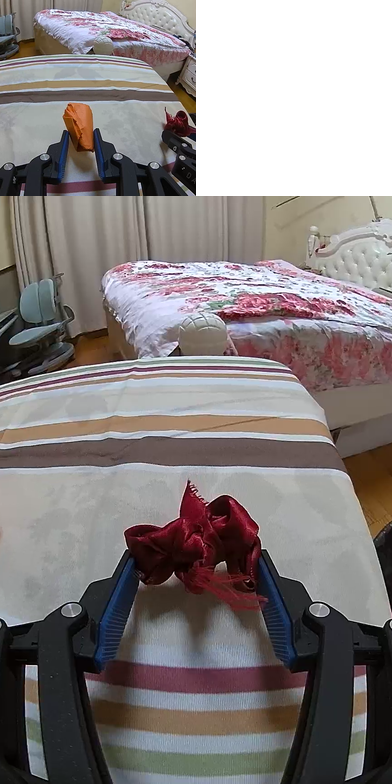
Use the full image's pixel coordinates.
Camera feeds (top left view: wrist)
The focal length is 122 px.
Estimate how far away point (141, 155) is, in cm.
13.0
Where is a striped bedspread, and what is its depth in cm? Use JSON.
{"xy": [19, 97], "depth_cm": 19.3}
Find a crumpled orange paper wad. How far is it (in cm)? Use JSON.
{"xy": [79, 127], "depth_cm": 11.1}
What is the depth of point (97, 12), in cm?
242.1
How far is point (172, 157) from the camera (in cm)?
12.4
